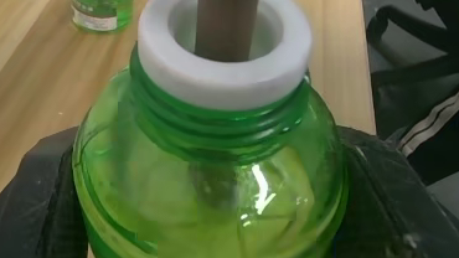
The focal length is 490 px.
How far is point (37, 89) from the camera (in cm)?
27.7
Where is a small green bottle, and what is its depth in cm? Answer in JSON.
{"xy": [209, 166], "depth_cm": 6.6}
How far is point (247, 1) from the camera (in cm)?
6.1
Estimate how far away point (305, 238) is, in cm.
6.9
